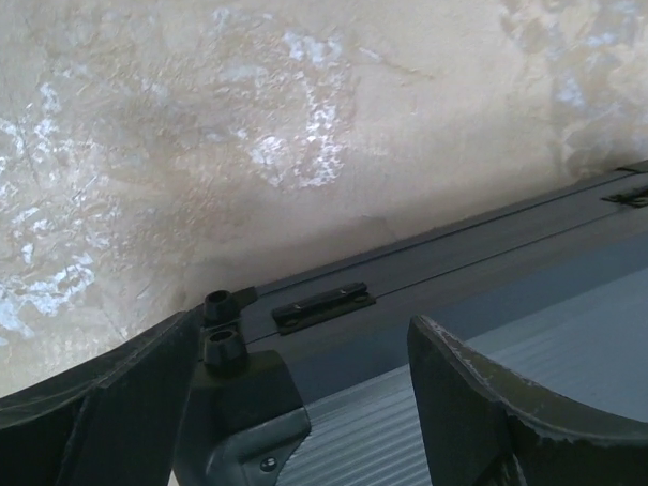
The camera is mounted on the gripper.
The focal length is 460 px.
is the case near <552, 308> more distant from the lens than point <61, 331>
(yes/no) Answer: No
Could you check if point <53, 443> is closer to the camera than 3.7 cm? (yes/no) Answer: No
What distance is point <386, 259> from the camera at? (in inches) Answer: 9.5 in
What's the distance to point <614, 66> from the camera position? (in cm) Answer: 28.1 cm
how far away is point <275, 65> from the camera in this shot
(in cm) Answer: 22.0 cm
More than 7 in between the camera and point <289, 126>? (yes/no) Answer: Yes
